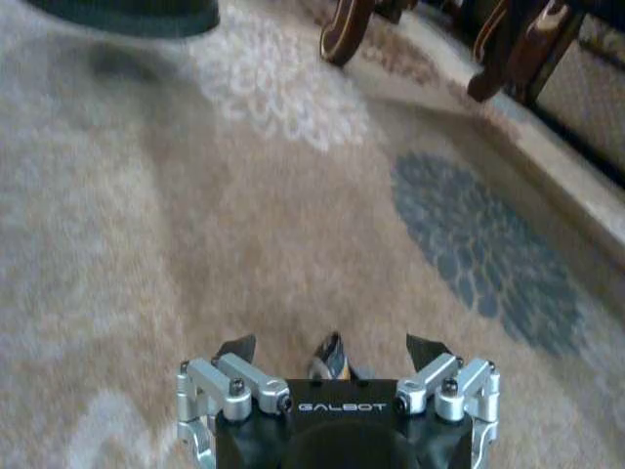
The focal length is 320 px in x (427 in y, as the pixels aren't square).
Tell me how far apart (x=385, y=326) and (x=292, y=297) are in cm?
10.3

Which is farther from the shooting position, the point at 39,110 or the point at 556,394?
the point at 556,394

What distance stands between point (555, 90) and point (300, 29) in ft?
3.90

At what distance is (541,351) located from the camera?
412 millimetres

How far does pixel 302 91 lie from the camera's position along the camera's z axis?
62.3 cm

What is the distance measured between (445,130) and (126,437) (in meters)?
0.82

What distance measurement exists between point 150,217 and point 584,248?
2.757 ft

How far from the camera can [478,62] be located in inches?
66.14

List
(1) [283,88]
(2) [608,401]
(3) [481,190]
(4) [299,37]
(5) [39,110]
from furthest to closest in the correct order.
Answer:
(4) [299,37]
(3) [481,190]
(1) [283,88]
(2) [608,401]
(5) [39,110]

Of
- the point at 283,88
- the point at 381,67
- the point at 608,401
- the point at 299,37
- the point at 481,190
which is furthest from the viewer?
the point at 381,67

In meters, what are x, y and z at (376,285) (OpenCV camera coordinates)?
(0.071, 0.040, 0.368)

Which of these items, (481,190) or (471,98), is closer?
(481,190)

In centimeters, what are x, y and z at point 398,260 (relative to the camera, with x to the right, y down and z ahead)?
(10.9, 2.0, 41.3)

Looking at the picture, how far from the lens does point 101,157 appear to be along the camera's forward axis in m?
0.33

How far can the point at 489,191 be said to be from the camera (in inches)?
26.69

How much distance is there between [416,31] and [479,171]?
40.38 inches

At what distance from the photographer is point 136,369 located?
0.734 ft

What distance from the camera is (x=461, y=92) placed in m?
1.14

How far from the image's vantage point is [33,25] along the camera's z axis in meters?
0.42

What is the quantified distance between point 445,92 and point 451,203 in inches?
23.89

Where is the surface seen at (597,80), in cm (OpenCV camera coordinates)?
(112.4, -47.7, 125.7)

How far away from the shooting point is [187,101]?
0.45 m

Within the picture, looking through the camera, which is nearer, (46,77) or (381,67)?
(46,77)
